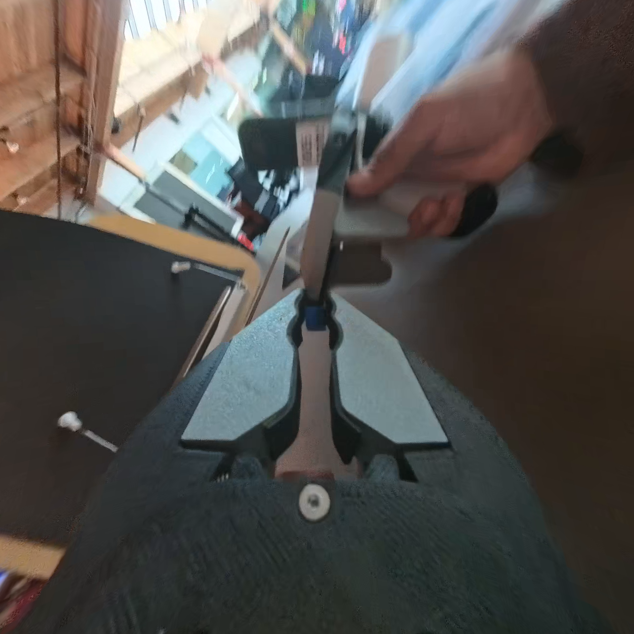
How far from the camera would you say point (417, 40) is (centimetres)? Round it. -> approximately 34 centimetres
How far from the camera would you say point (413, 275) is (centimetres)? Round it. -> approximately 25 centimetres
How far from the camera would you say point (141, 215) is (centimetres)? Round it. -> approximately 76 centimetres
How far from the camera would you say point (390, 427) is (centimetres)? Round it. -> approximately 7 centimetres
How far from the camera would you say point (140, 3) is (centimetres)? Round it. -> approximately 465 centimetres
How far from the camera would you say point (337, 335) is (centimetres)? Round it. -> approximately 10 centimetres
